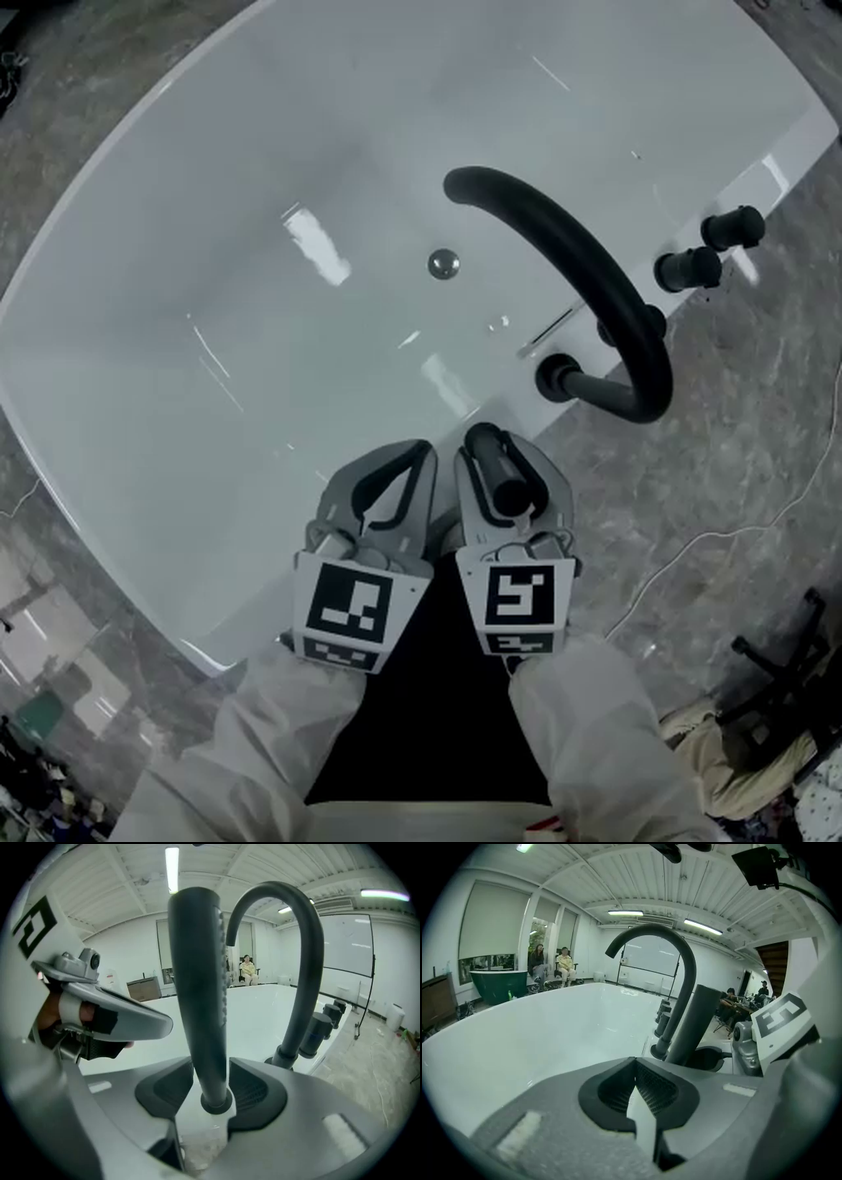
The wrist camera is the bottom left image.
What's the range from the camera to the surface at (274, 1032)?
That's 79.0 cm.
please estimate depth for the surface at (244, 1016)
I'd say 81.9 cm.
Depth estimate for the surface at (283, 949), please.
Around 309.5 cm.
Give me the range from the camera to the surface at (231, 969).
The surface at (231, 969) sits about 343.1 cm away.
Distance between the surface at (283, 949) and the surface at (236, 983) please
They're about 256.3 cm apart.
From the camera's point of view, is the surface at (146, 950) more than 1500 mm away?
yes
